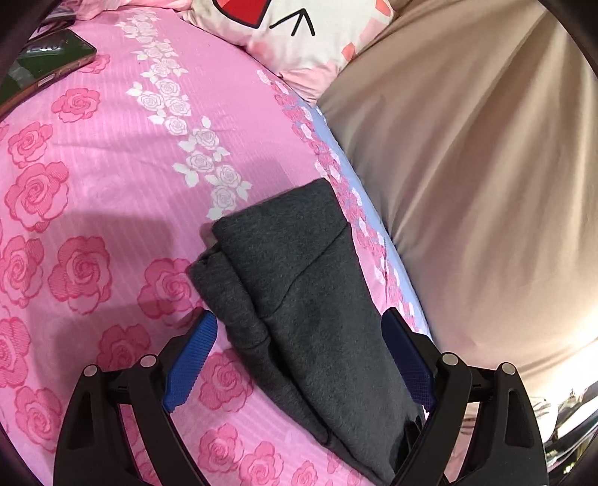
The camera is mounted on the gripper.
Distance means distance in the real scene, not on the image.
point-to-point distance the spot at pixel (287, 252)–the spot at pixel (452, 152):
16.9 in.
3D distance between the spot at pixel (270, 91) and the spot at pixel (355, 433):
17.6 in.
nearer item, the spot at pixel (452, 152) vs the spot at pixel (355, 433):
The spot at pixel (355, 433).
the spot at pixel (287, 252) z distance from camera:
5.7 in.
